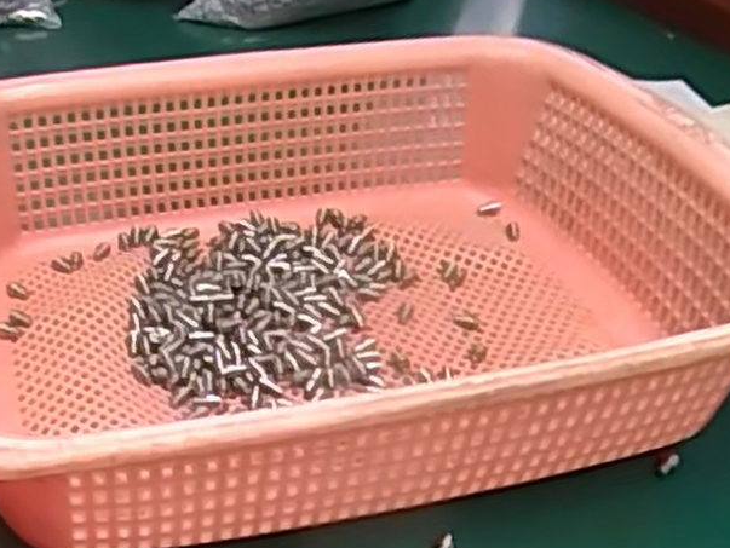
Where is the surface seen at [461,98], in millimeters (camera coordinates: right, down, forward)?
(42, -79, 452)

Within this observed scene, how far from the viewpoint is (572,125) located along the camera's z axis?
0.436 meters

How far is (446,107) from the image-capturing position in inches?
17.79

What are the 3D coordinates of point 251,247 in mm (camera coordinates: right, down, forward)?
(-51, -12, 422)

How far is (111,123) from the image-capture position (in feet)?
1.318

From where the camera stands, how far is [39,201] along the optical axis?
40.3 cm

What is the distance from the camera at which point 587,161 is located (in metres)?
0.431

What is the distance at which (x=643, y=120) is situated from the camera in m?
0.402

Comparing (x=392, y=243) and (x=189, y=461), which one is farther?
(x=392, y=243)

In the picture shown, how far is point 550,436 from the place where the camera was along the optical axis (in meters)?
0.301

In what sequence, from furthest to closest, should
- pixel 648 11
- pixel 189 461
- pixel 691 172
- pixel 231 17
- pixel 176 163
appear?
pixel 648 11 > pixel 231 17 > pixel 176 163 > pixel 691 172 > pixel 189 461

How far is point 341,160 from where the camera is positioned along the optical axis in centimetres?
45.1

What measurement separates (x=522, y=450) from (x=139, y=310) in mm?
157

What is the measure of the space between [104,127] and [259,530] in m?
0.197

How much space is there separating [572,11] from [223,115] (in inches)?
15.28

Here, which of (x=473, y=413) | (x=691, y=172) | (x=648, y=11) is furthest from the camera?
(x=648, y=11)

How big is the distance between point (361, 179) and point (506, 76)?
78 millimetres

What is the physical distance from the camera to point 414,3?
69.4 cm

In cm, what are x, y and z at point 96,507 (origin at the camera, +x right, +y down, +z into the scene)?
(-7.4, 6.4, 25.6)

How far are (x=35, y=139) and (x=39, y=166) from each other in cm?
1.2

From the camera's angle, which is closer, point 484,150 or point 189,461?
point 189,461

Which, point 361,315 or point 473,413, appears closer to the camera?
point 473,413

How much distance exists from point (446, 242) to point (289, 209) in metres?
0.071
